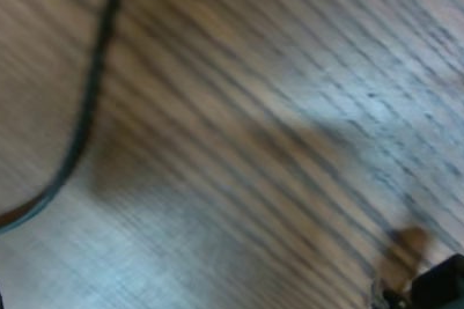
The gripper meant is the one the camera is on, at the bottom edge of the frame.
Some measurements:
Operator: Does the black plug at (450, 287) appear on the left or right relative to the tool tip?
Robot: right
